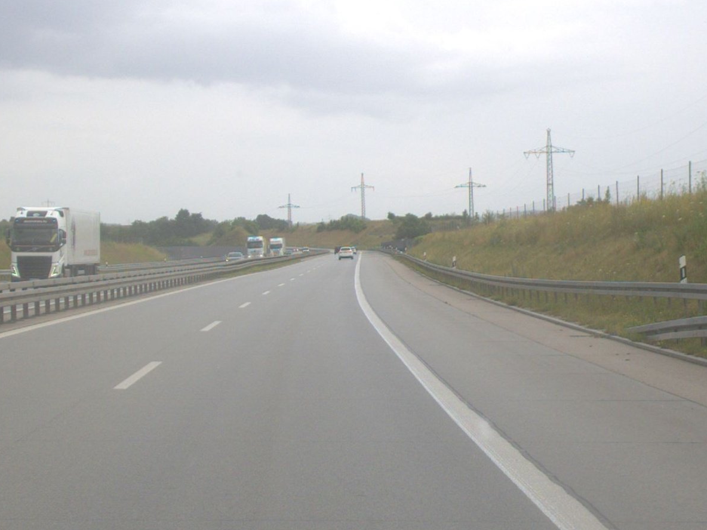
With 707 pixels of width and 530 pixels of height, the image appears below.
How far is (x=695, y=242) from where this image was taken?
49.3 metres

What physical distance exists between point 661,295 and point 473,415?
26.8 meters

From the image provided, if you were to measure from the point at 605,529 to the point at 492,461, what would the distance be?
12.6 feet

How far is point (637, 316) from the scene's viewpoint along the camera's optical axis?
41387 mm

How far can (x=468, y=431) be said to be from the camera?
58.5 feet

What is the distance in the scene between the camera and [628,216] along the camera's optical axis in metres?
66.0

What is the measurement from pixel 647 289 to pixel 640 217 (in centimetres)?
1675

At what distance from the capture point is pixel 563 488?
13.5 metres

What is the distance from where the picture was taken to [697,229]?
51323mm

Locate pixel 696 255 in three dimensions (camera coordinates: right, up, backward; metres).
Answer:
(8.02, 0.22, -48.01)

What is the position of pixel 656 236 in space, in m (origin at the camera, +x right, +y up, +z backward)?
(8.16, 0.76, -55.22)

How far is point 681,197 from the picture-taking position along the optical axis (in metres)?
59.7

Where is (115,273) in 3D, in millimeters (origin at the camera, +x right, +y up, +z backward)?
(-7642, -247, -65663)

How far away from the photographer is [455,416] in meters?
19.1

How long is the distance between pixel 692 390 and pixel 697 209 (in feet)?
106

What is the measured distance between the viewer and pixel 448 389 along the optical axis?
2309cm

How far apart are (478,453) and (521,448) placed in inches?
21.2
